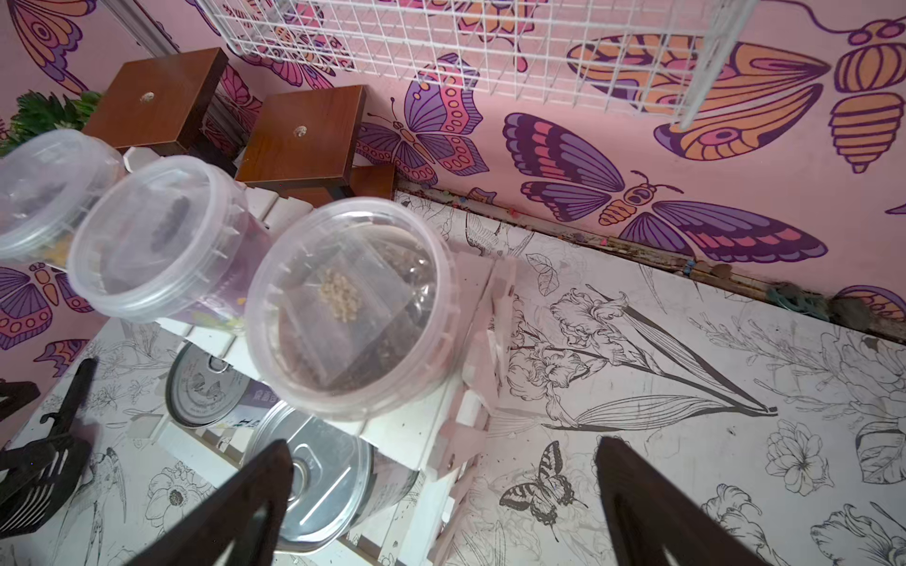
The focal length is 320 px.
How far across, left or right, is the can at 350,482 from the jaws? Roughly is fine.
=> left 2 in
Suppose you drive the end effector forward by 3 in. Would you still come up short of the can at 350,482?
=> no
